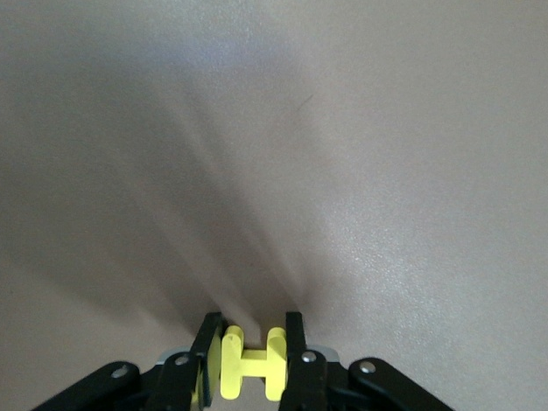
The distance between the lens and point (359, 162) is 148 mm.
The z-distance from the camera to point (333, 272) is 153 mm.
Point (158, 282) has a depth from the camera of 154 mm.
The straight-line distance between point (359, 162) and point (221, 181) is 61 mm.
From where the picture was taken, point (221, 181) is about 149 mm away.
